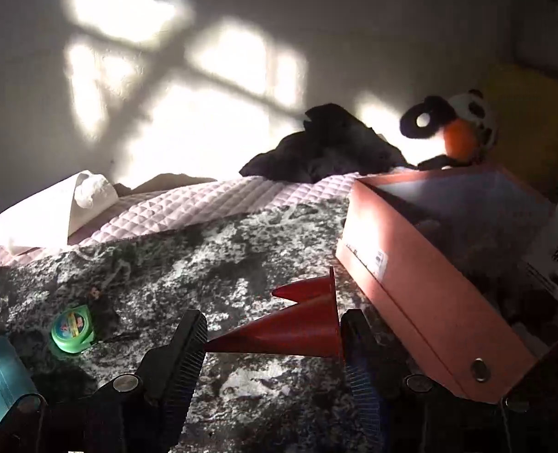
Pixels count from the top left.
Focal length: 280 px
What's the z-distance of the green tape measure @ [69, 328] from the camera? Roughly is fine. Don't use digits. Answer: thirty-three centimetres
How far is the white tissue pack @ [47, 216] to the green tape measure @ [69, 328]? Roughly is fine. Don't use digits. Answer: twenty-three centimetres
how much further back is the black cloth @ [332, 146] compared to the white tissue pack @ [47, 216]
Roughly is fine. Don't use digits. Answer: twenty-five centimetres
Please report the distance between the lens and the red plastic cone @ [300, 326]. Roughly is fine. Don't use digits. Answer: eleven centimetres
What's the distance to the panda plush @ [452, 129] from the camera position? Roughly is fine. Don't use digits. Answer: sixty-five centimetres
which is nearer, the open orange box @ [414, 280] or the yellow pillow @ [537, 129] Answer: the open orange box
